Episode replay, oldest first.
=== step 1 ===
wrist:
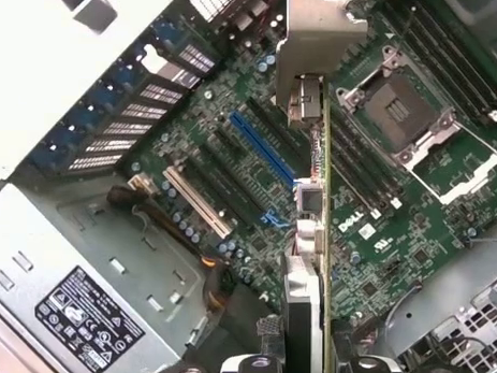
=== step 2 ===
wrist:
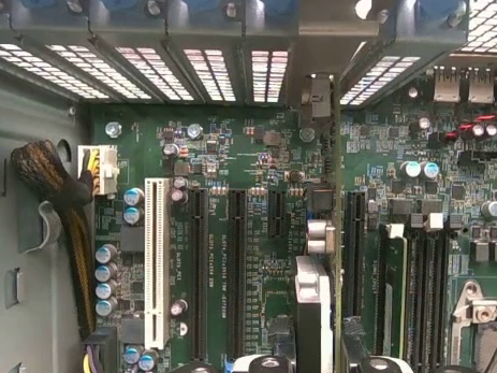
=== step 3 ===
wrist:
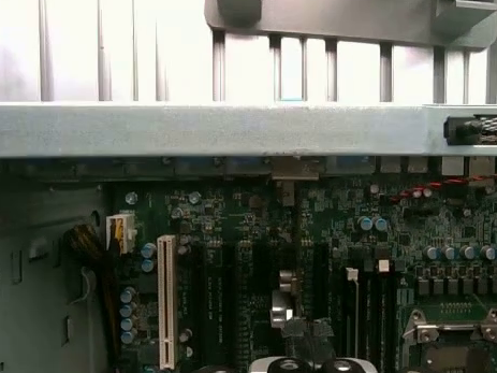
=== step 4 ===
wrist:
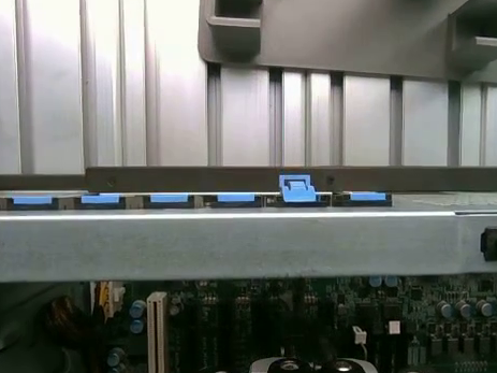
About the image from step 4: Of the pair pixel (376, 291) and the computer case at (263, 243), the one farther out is pixel (376, 291).
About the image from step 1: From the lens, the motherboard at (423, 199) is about 0.39 m away.
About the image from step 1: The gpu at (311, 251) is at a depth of 0.15 m.
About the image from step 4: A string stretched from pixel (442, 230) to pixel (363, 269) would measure 0.02 m.
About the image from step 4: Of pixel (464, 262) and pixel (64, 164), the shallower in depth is pixel (464, 262).
